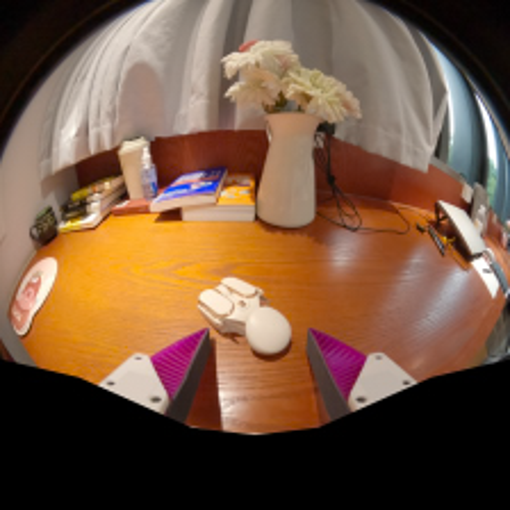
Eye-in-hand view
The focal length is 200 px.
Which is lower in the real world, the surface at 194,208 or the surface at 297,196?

surface at 194,208

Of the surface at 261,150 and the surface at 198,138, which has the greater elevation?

surface at 198,138

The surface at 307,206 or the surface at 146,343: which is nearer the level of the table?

surface at 146,343

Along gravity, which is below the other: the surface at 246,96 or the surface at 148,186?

surface at 148,186

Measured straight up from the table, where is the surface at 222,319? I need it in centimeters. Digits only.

2.7

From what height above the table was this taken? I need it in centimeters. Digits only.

19.3

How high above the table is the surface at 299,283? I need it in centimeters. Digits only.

0.0

